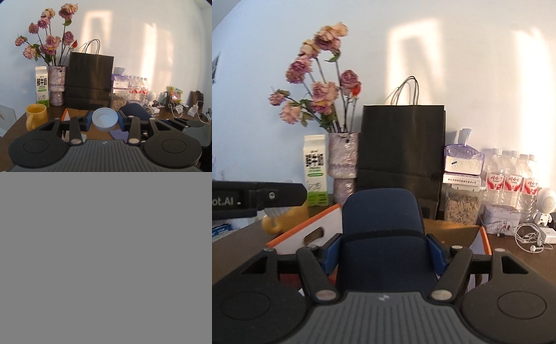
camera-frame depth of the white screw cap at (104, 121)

approximately 5.1 inches

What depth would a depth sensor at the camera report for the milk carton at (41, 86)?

approximately 17.9 inches

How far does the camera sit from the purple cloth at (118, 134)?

approximately 14.5 inches

